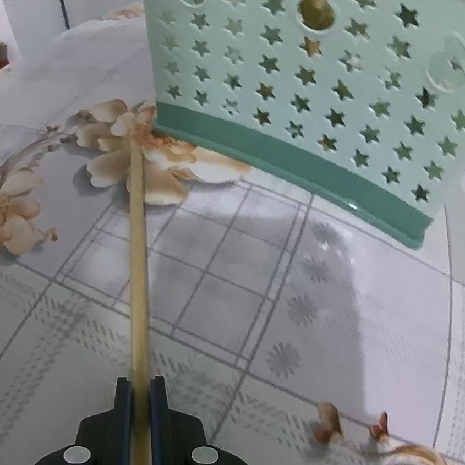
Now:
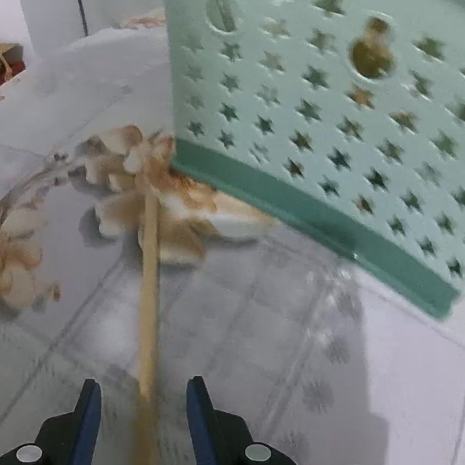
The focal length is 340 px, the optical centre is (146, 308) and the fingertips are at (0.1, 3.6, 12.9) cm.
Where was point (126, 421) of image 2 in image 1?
[121, 337]
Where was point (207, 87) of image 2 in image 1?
[181, 53]
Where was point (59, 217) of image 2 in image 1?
[54, 176]
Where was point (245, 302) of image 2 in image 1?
[226, 233]
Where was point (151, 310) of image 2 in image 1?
[140, 243]
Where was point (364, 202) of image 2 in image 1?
[327, 140]
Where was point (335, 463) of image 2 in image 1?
[326, 376]
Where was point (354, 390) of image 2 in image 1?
[337, 306]
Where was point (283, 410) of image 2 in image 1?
[269, 324]
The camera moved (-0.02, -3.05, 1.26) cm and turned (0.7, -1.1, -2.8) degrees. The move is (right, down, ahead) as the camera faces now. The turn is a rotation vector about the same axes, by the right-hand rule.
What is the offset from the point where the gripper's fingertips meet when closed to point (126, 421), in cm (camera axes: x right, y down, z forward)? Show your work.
Match in image 1: (121, 337)
Lens distortion: small
Corrected for the turn = (121, 337) rotated by (-0.7, 1.1, 2.8) degrees = (126, 340)
Shift in y = 340 - 421 = -81 px
Pixels from centre = 340 - 308 = 32 px
Depth = (focal length * move down - pixels from centre * move ahead) / shift = (340 * (-3.05) - 32 * 1.26) / (-81) = (-1037 - 40.32) / (-81) = -1077.32 / (-81) = 13.3 cm
Right of the camera ~ -0.8 cm
Down from the camera ~ 4.6 cm
Offset = (right, down, depth) - fingertips = (-0.8, 4.6, 13.3) - (0.1, 3.6, 12.9) = (-0.9, 1.0, 0.4) cm
If I closed now, would that point be between the fingertips? maybe
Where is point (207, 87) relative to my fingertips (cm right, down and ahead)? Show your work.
Match in image 1: (181, 53)
Lens distortion: too large to triangulate
Depth ~ 13.2 cm
Right of the camera ~ 2.8 cm
Down from the camera ~ -10.3 cm
Offset = (right, down, depth) - fingertips = (2.8, -10.3, 13.2) - (0.1, 3.6, 12.9) = (2.7, -13.9, 0.3) cm
If I closed now, would that point be between the fingertips? no
